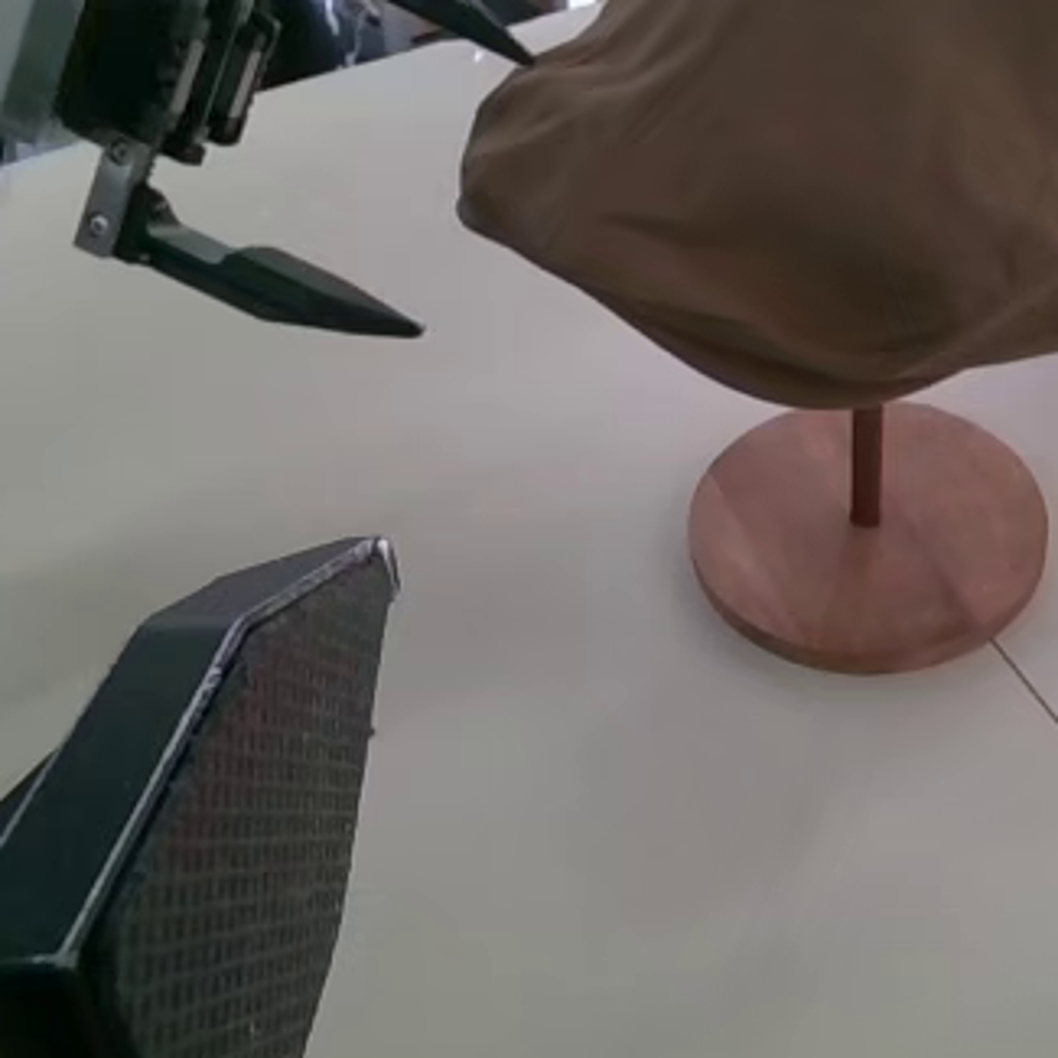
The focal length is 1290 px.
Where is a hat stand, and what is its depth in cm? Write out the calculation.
Pixel: (867, 538)
Endpoints: (688, 538), (1046, 538)
Apparent span = 1046 - 688 = 358 px
Actual span ≈ 14.3 cm
Depth = focal length * actual span / apparent span = 1290 * 14.3 / 358 = 51.5 cm
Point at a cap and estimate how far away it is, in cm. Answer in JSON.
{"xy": [883, 99], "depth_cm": 33.2}
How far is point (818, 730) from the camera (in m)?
0.46
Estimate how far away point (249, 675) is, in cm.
7.4
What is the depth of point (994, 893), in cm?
41.3
